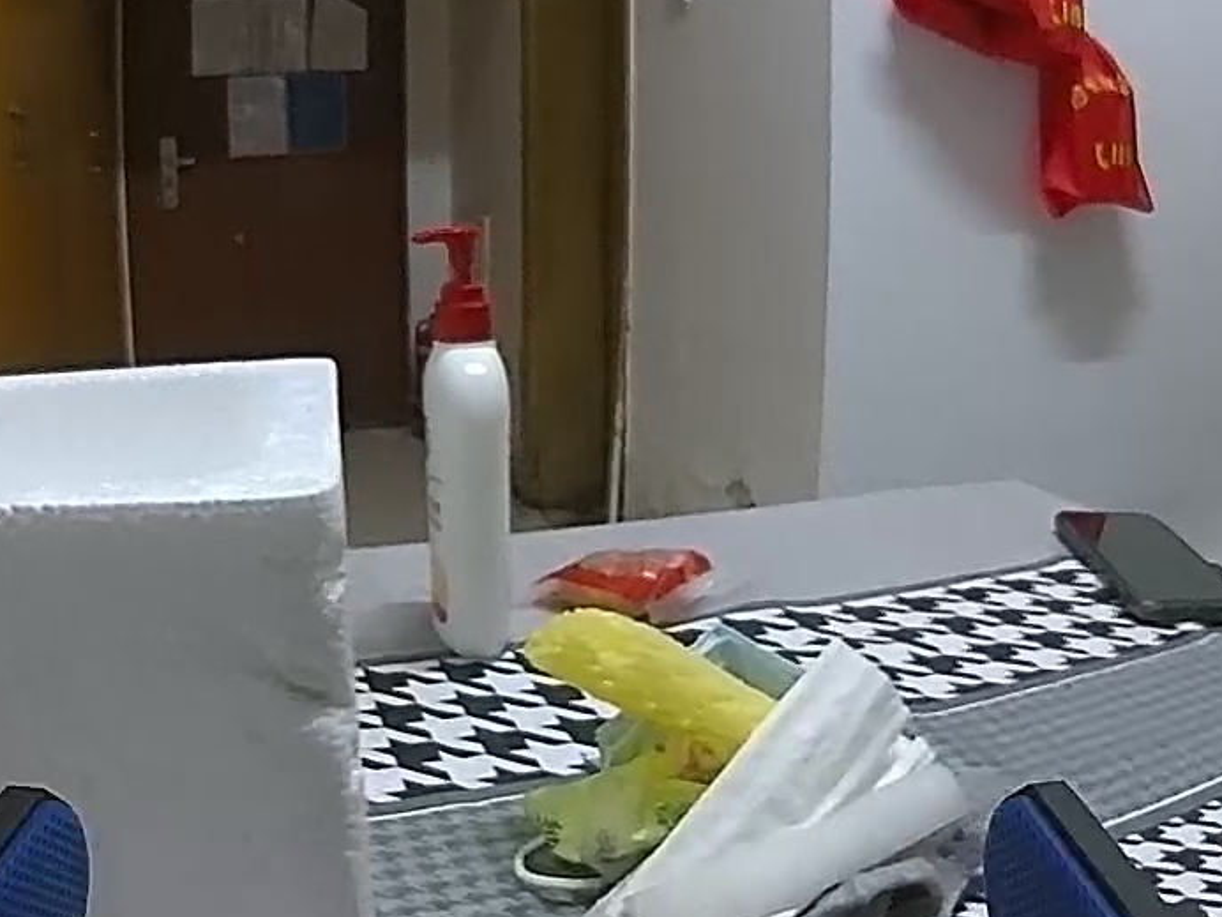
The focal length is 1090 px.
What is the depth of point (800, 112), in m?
1.542
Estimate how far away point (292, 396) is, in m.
0.331
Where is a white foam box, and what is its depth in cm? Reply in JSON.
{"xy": [32, 697], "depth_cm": 21.8}
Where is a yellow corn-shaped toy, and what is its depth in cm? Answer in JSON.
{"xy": [663, 679], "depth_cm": 33.8}
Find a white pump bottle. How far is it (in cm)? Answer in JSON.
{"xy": [465, 485], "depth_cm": 48.9}
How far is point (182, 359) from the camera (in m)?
3.863
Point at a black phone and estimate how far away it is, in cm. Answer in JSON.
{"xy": [1154, 564], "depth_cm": 57.2}
